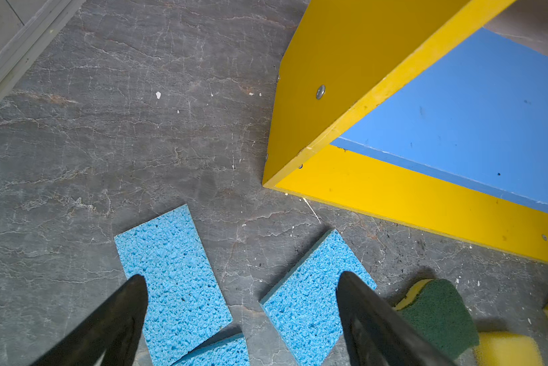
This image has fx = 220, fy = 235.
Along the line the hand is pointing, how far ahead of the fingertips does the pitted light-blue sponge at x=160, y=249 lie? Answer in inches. 4.0
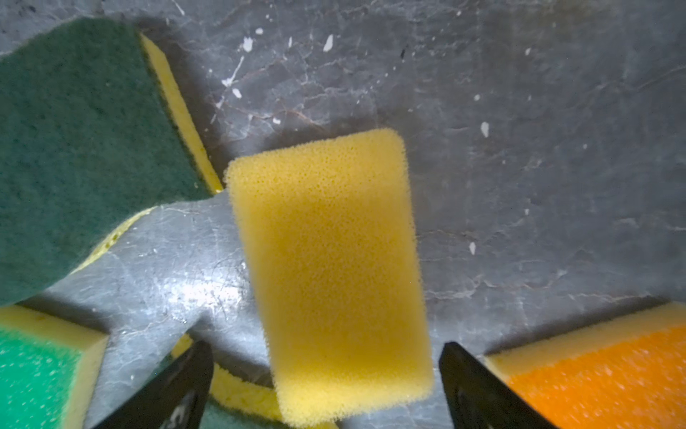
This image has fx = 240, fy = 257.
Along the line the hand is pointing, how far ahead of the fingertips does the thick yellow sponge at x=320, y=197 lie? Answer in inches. 0.8
